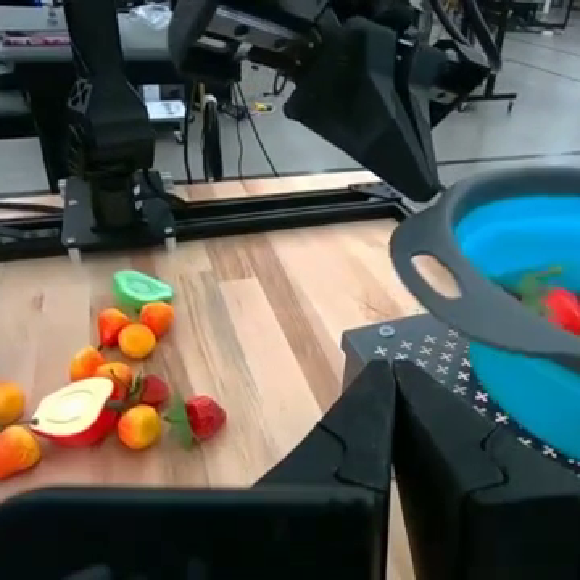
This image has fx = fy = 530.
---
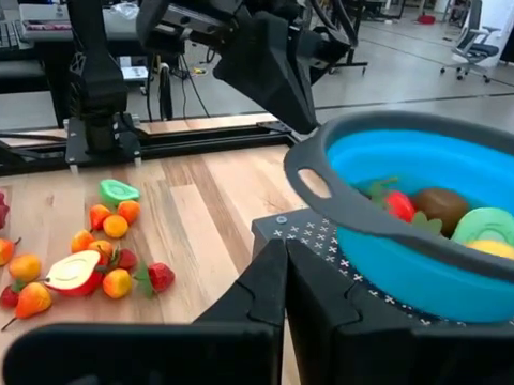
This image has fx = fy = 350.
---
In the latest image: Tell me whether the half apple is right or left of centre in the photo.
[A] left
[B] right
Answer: A
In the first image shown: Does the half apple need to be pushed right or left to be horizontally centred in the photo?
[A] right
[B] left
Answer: A
